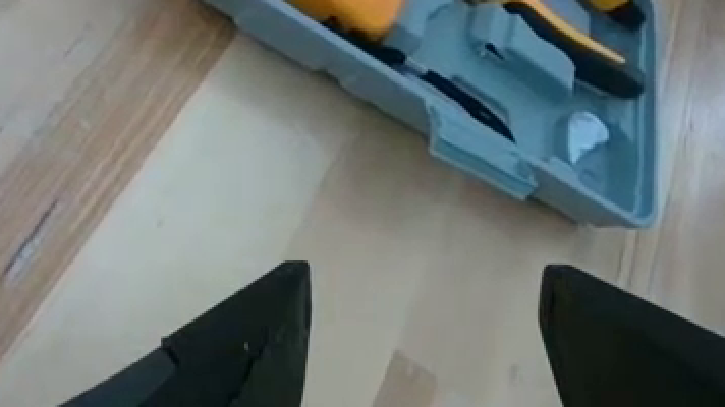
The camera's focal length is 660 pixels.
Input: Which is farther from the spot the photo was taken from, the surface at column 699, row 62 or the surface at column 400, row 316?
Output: The surface at column 699, row 62.
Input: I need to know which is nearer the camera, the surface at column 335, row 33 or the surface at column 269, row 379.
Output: The surface at column 269, row 379.
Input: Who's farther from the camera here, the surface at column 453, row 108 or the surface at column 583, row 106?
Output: The surface at column 583, row 106.
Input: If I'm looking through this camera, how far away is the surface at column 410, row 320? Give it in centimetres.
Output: 21 centimetres.
